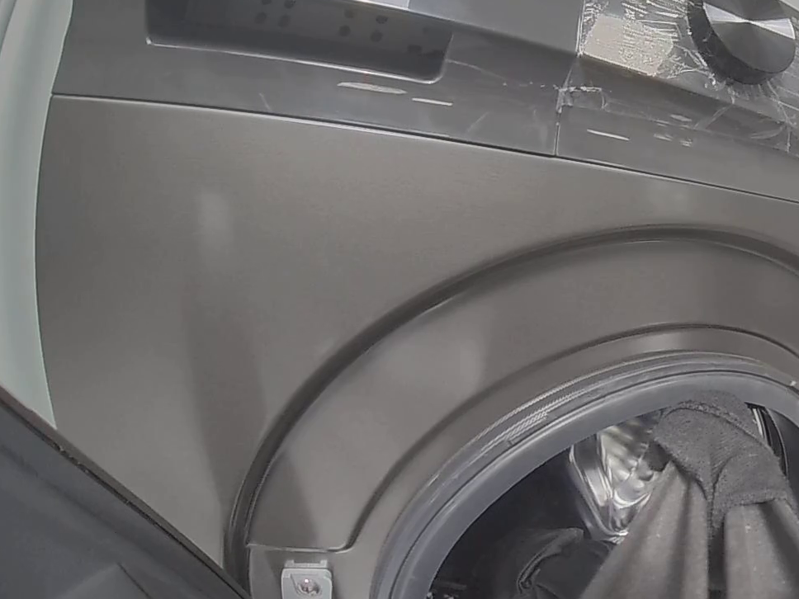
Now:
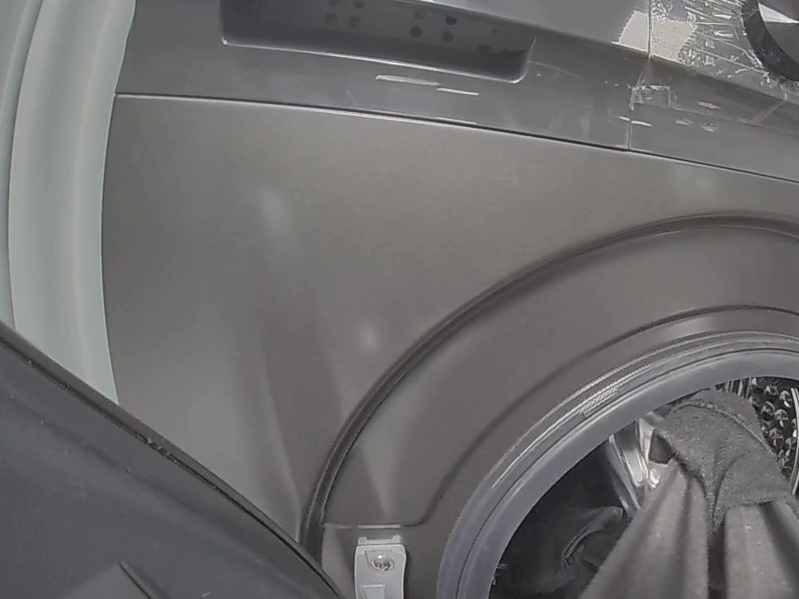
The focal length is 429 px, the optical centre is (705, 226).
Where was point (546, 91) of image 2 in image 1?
[467, 93]
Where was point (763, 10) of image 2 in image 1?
[709, 9]
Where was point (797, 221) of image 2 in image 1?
[748, 234]
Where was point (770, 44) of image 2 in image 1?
[717, 45]
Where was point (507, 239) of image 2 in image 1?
[420, 252]
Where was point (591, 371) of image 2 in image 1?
[518, 394]
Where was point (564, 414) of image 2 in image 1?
[489, 440]
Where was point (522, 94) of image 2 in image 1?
[440, 95]
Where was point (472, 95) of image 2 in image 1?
[389, 95]
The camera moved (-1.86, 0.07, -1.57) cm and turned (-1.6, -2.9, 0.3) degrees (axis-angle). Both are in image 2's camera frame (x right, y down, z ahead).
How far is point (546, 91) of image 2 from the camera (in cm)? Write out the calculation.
Match in image 1: (467, 93)
Lens distortion: too large to triangulate
Estimated depth ~ 16.2 cm
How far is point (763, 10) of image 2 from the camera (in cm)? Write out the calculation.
Match in image 1: (709, 9)
Lens distortion: too large to triangulate
Estimated depth ~ 20.4 cm
